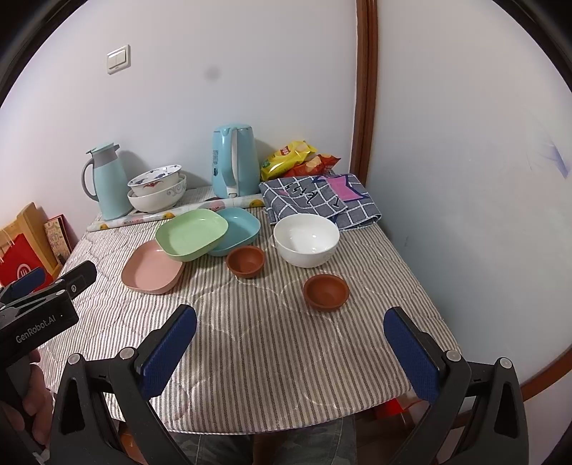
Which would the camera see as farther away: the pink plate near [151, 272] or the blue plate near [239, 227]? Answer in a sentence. The blue plate is the farther one.
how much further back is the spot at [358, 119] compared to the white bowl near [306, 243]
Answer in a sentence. The spot at [358, 119] sits 7.9 in further back.
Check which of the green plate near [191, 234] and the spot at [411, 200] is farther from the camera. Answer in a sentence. The spot at [411, 200] is further away.
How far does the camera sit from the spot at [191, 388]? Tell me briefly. About 9.1 in.
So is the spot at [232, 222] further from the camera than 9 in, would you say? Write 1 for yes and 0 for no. 1
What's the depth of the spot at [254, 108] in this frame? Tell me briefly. Depth: 23.4 in.
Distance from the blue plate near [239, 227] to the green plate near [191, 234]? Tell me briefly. Around 4.5 in, point to point.
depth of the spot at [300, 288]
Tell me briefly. Looks like 14.9 in.
